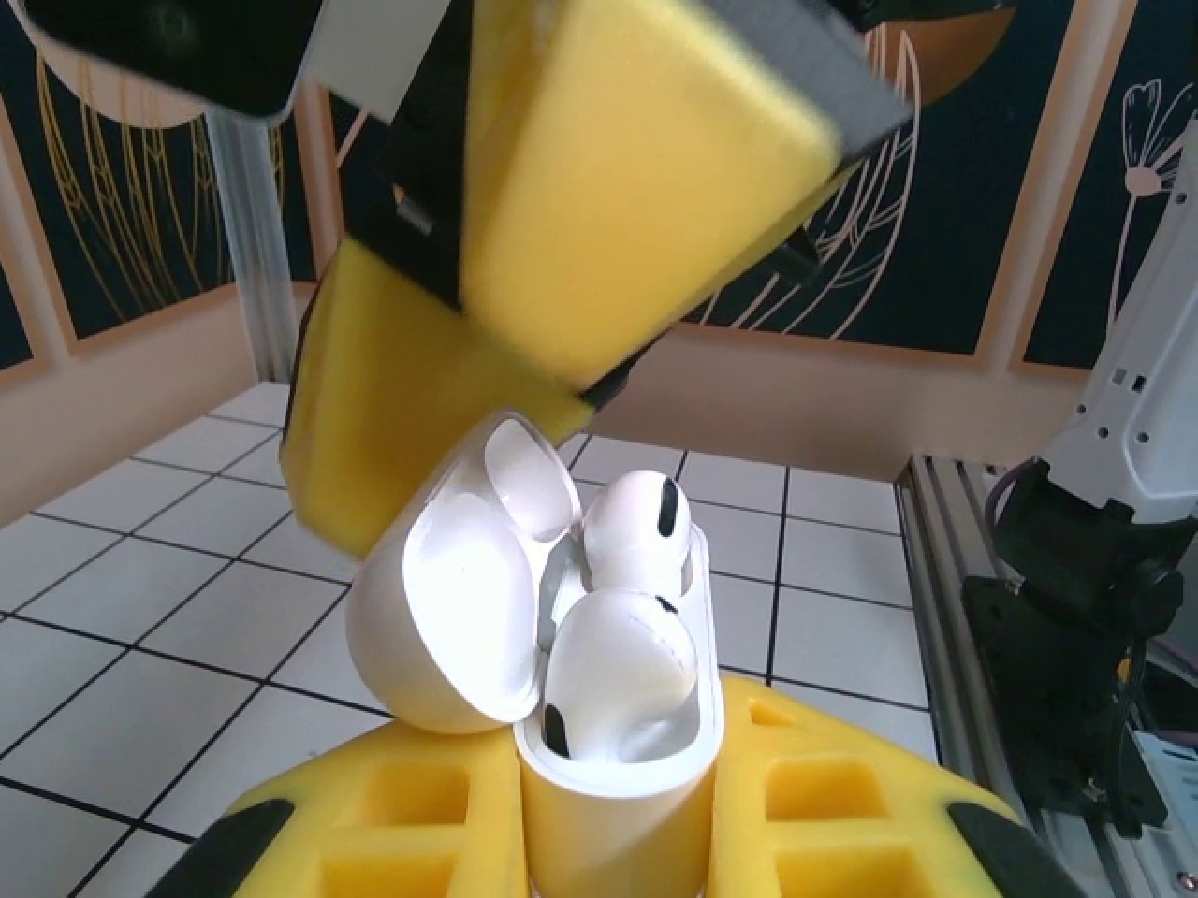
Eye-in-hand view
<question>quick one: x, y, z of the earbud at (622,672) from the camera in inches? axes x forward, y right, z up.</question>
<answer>(2.8, 0.1, -0.8)</answer>
